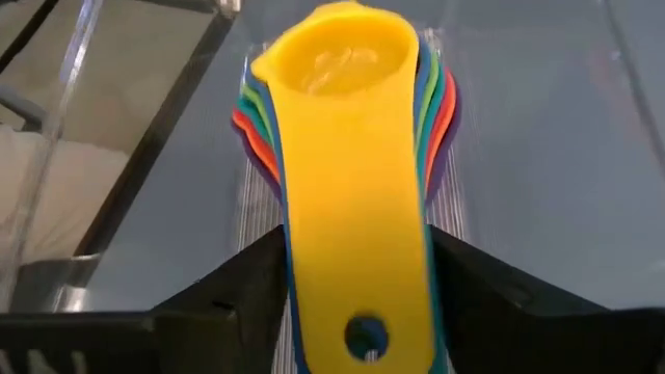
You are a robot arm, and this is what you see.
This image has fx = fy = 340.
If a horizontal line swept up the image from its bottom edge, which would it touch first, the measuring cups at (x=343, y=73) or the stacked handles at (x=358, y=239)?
the stacked handles
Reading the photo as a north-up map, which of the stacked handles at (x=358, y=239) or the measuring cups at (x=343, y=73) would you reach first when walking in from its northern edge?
the measuring cups
